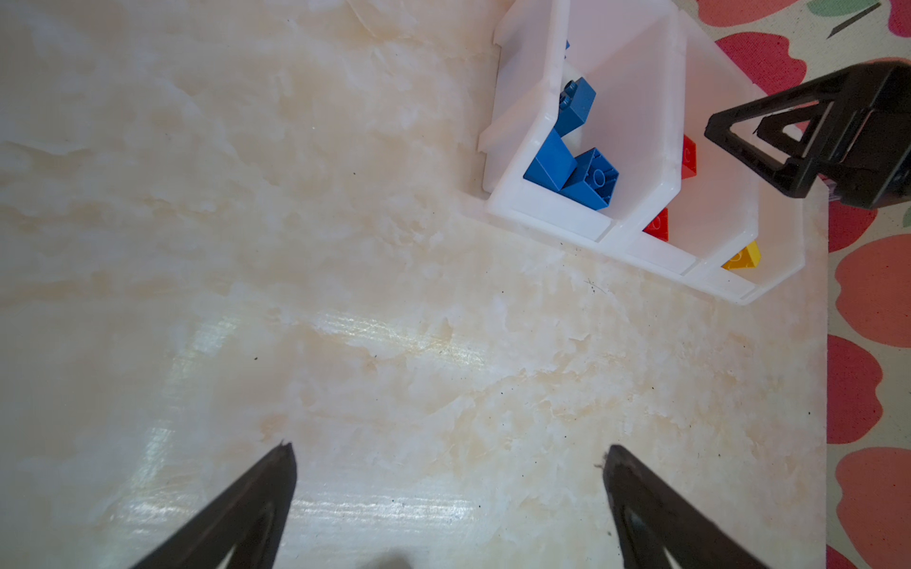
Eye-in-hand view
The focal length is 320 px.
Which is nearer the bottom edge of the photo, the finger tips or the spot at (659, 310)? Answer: The finger tips are closer to the bottom edge than the spot at (659, 310).
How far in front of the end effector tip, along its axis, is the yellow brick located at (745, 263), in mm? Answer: Looks like 254 millimeters.
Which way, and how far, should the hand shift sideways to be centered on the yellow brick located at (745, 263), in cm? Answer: From here, 33.1 centimeters to the right.
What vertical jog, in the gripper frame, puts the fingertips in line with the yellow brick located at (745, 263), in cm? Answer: You'd move 5.6 centimeters down.
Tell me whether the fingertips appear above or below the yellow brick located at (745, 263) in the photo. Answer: In the photo, the fingertips are below the yellow brick located at (745, 263).
